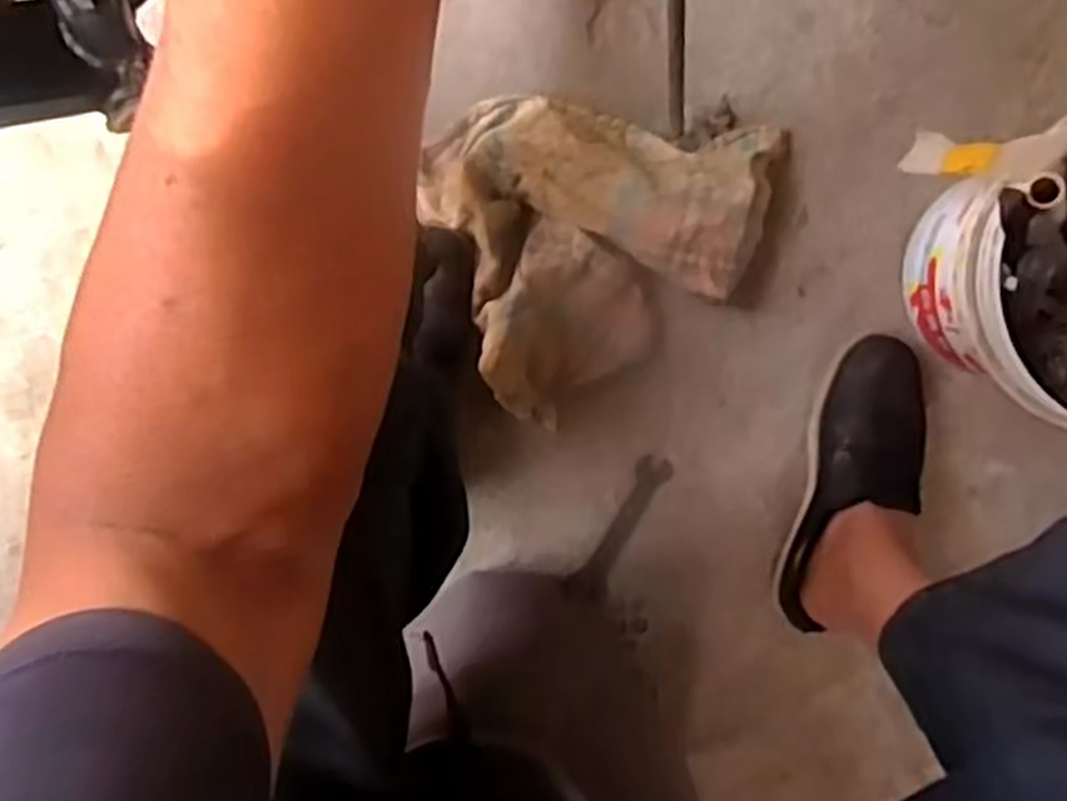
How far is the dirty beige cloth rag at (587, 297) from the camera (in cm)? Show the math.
Opposite edges: (416, 212), (767, 212)
Real size ≈ 28.0 cm
Apparent size = 767 - 416 = 351 px
Focal length ≈ 960 px
Distance = focal length · real size / apparent size = 960 · 28.0 / 351 = 76.6 cm
